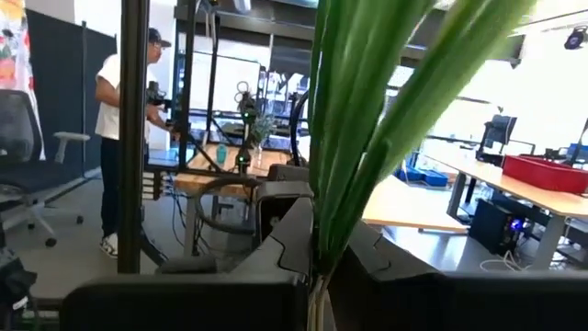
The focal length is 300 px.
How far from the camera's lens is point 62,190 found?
10.265ft

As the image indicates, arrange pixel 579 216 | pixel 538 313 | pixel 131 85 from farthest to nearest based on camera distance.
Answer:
pixel 579 216 > pixel 131 85 > pixel 538 313

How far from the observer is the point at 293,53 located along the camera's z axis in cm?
458.1

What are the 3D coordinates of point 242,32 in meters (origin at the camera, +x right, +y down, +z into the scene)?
(-0.759, -1.973, 4.502)

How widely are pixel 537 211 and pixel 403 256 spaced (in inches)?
145.54

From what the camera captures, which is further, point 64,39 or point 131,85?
point 64,39

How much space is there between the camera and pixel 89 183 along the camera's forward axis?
345.5 cm

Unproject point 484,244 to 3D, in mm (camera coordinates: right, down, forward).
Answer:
(2051, 859, 3162)

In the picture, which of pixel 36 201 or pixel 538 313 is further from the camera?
pixel 36 201

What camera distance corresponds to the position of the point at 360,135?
0.07 metres

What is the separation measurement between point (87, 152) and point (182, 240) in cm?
192.0

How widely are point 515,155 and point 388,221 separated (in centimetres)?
223.6

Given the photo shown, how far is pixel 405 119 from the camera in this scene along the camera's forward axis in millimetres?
69

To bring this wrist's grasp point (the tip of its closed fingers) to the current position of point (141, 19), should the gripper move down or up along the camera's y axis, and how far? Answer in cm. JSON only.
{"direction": "up", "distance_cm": 26.0}

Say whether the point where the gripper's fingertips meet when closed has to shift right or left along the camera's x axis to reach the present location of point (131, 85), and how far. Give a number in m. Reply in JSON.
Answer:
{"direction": "left", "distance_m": 0.293}

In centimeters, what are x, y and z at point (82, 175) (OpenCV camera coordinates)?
(-233.8, 13.0, 329.8)

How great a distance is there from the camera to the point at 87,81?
3230 mm

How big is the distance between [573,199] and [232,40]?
14.303 feet

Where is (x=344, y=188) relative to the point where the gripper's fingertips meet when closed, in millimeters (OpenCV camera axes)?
(2, -13, -36)

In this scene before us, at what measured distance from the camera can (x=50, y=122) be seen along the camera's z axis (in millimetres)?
2705

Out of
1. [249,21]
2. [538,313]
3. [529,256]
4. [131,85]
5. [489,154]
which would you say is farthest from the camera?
[249,21]

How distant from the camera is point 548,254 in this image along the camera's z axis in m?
2.43

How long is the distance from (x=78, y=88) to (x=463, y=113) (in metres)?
4.80

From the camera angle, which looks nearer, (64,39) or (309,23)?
(64,39)

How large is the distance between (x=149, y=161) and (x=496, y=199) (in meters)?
3.44

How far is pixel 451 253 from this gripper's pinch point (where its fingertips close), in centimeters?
334.7

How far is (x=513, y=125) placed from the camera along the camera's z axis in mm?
3520
